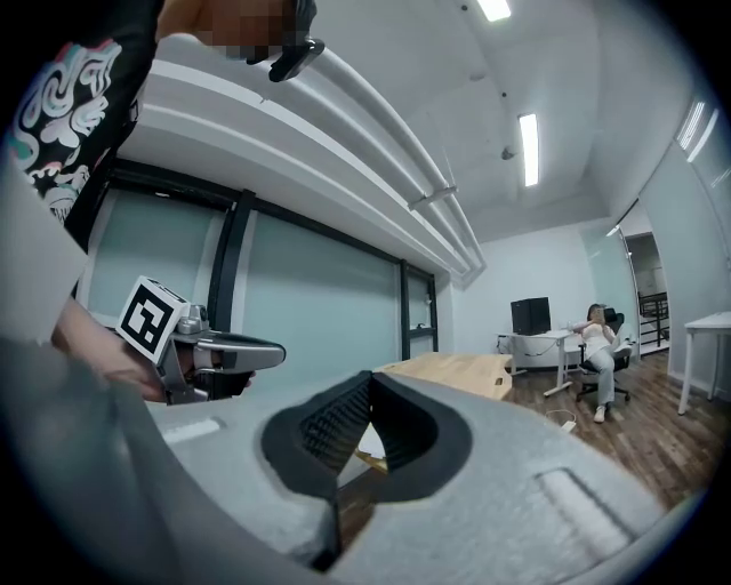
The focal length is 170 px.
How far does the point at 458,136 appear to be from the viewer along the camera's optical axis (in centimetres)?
174.7

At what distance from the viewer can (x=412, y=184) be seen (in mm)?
1158

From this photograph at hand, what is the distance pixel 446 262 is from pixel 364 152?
2286mm

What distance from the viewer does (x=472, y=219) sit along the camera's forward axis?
336.0 cm

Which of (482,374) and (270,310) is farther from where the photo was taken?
(270,310)

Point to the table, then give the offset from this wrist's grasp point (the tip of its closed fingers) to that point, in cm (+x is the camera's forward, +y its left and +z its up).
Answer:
(458, 370), offset (83.2, -55.6, -45.5)

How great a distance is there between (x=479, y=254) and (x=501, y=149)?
1.705 meters

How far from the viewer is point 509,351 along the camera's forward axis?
93.27 inches

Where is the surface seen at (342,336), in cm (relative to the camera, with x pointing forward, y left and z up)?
(138.4, 22.3, -39.7)

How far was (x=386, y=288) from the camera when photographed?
1.893 m

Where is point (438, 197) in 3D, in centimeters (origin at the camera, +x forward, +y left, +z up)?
(119.8, -53.1, 70.6)

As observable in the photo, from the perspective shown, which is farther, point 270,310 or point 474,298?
point 474,298

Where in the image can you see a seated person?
(600, 343)

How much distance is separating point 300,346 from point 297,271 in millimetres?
528

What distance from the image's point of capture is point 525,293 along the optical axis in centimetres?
251.8

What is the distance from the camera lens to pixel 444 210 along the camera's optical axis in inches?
108.08

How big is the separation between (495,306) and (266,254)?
363.4 centimetres

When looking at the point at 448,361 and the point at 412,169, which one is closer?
the point at 448,361

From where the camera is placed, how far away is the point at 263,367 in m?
0.181
